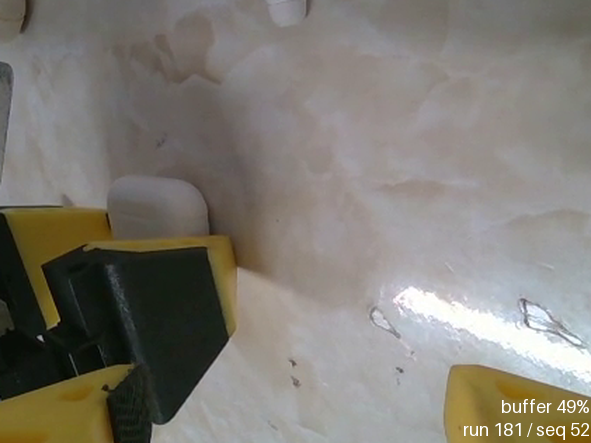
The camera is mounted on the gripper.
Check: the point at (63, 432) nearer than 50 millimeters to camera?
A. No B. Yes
A
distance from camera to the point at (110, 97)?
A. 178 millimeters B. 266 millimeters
B
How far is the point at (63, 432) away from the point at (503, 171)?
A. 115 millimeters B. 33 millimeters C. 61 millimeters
A
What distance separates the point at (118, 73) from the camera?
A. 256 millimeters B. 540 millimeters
A
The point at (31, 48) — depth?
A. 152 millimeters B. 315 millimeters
B
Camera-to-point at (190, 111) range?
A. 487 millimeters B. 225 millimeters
B
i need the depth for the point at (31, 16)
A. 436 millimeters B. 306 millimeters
B
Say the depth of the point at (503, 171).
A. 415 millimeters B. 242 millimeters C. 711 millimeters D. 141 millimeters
D
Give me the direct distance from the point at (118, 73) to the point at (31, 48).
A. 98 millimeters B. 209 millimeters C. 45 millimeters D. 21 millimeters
A
